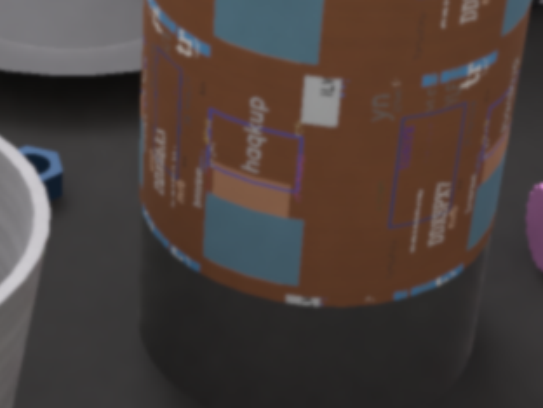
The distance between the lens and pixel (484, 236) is 420 mm.
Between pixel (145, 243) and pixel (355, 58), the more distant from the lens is pixel (145, 243).
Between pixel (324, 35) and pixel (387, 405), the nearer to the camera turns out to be pixel (324, 35).
